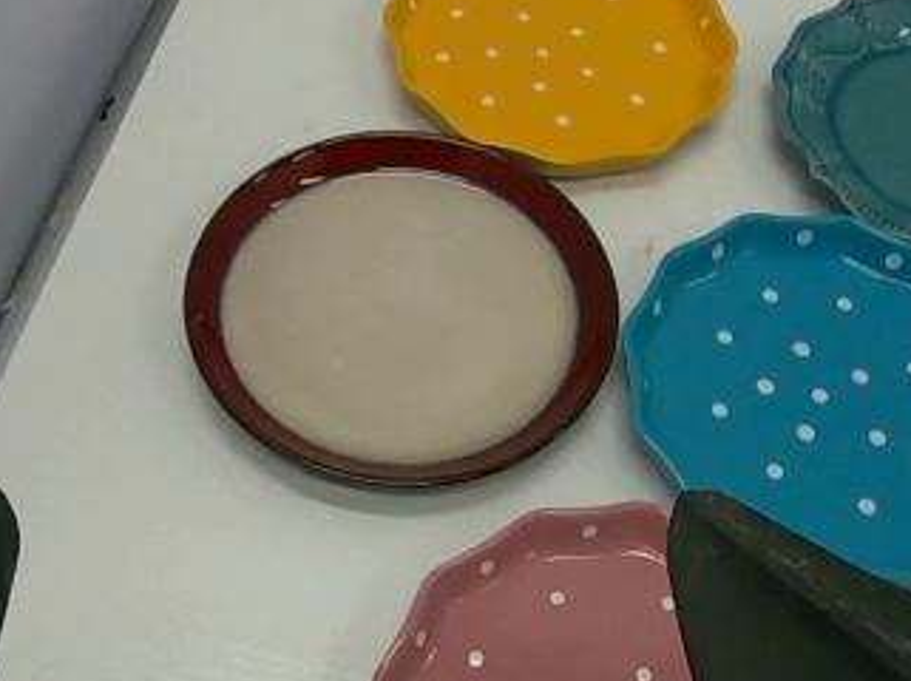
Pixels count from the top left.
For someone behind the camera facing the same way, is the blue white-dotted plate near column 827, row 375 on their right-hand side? yes
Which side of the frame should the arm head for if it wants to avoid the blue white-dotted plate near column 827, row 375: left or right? left
